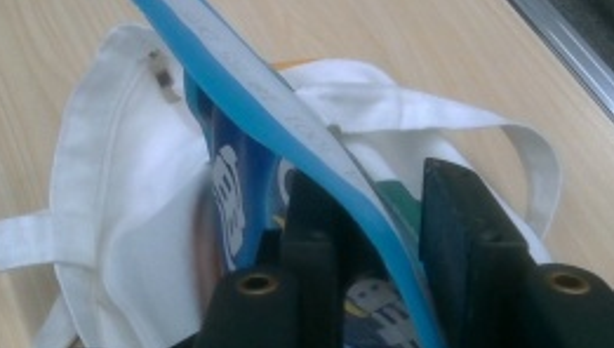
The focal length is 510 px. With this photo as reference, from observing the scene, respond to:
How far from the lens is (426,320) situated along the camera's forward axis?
84 millimetres

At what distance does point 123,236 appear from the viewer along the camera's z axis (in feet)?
0.800

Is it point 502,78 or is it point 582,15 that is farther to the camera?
point 582,15

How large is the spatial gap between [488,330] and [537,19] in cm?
133.5

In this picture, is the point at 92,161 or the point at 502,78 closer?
the point at 92,161

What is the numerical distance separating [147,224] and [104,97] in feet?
0.285

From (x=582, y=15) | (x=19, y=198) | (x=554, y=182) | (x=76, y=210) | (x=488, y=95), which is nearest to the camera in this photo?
(x=76, y=210)

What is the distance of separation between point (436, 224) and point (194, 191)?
0.530ft

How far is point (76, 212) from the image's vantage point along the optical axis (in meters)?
0.262

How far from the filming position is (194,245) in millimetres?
220

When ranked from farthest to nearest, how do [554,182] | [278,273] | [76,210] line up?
1. [554,182]
2. [76,210]
3. [278,273]

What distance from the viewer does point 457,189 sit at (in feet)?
0.291

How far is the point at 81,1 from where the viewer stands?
0.393 metres

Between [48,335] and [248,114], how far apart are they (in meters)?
0.268

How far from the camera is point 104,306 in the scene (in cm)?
25.8

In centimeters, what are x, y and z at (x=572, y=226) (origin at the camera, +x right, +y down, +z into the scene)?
(17.7, 3.5, 33.2)

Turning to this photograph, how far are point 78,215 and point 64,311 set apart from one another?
7.1 centimetres

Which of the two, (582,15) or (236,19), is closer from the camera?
(236,19)

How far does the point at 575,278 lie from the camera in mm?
70

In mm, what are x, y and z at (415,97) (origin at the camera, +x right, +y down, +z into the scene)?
(54, -38, 251)

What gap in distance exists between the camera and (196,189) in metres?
0.234

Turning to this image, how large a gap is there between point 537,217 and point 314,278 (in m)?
0.252

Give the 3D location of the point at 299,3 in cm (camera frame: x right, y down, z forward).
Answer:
(-0.5, -13.4, 40.0)
